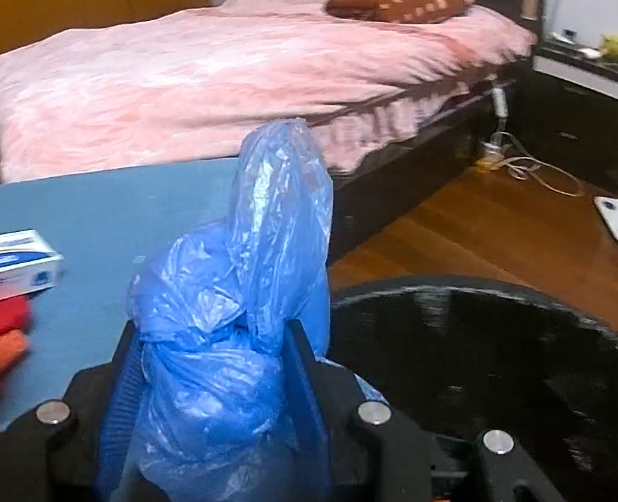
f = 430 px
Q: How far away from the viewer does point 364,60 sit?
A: ~96.4 cm
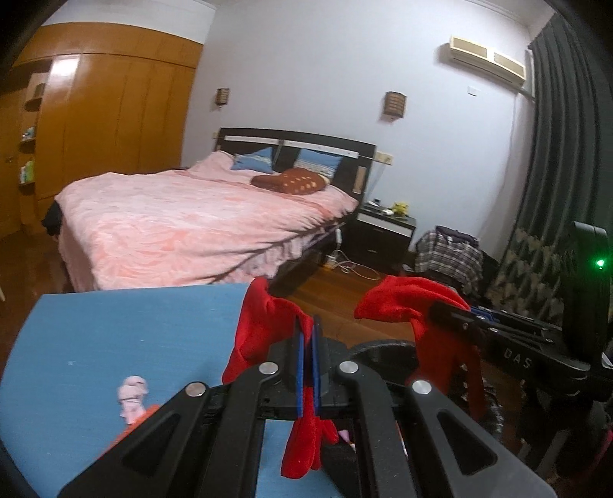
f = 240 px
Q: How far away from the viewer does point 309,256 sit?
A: ~143.7 cm
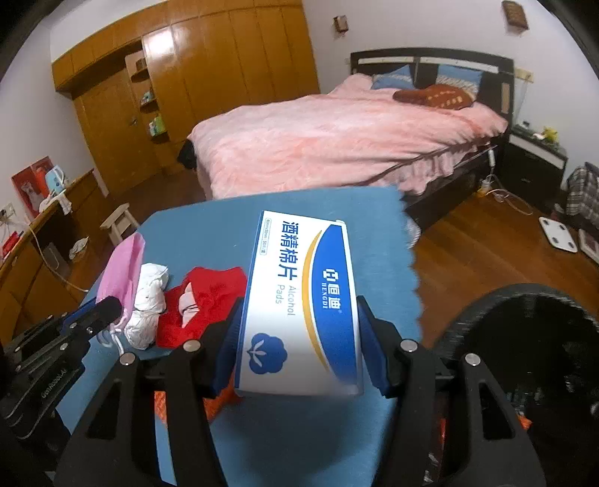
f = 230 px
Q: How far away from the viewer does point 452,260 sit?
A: ~83.4 cm
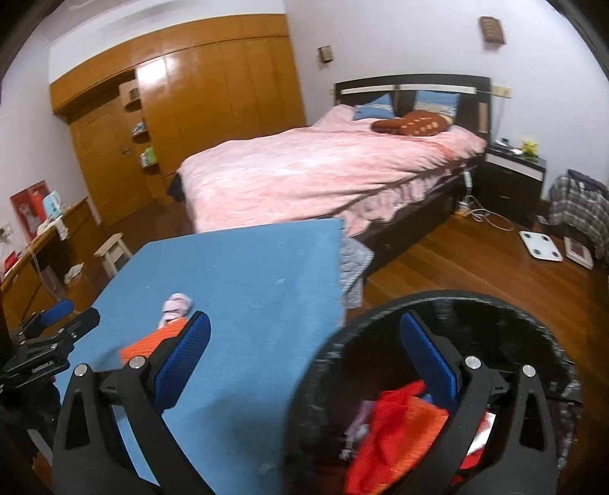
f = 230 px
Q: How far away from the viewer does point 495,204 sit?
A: ~124.6 cm
